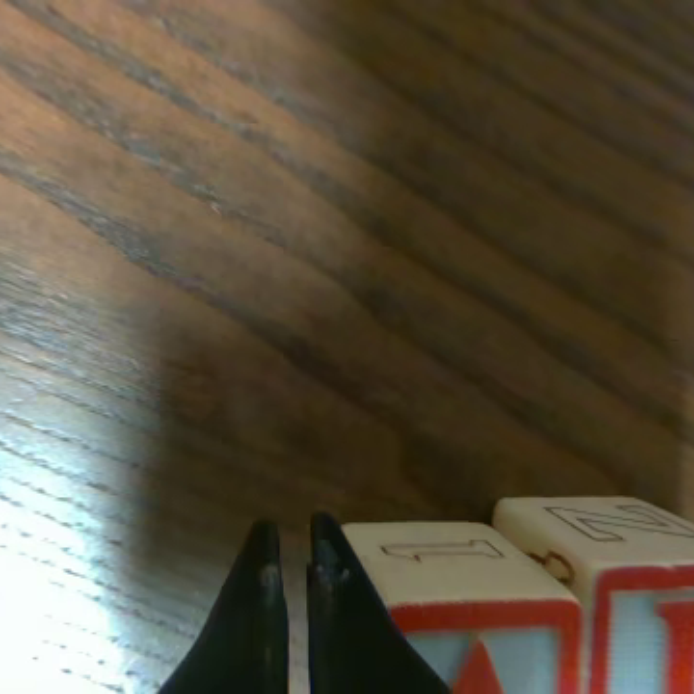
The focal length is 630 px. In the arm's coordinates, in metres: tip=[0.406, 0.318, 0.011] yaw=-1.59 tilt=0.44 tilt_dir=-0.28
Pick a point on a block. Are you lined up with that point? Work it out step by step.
Block: at (679, 594)
Going straight down, the gripper lands at: (266, 541)
Offset right in the picture ≈ 0.057 m
Offset up in the picture ≈ -0.001 m
Picture right, in the arm's axes = (cos(yaw), sin(yaw)) = (cos(-1.59), sin(-1.59)) = (-0.019, -1.000)
Picture up, in the arm's axes = (-sin(yaw), cos(yaw)) = (1.000, -0.019)
Move = offset right × picture right + offset up × picture up = 0.057 × (-0.019, -1.000) + (-0.001) × (1.000, -0.019) = (-0.002, -0.057) m
New position = tip + move = (0.406, 0.318) + (-0.002, -0.057) = (0.404, 0.261) m
Distance to move = √((-0.002)² + (-0.057)²) = 0.057 m
Lined up (within 0.02 m)? 0.057 ≥ 0.02, so no
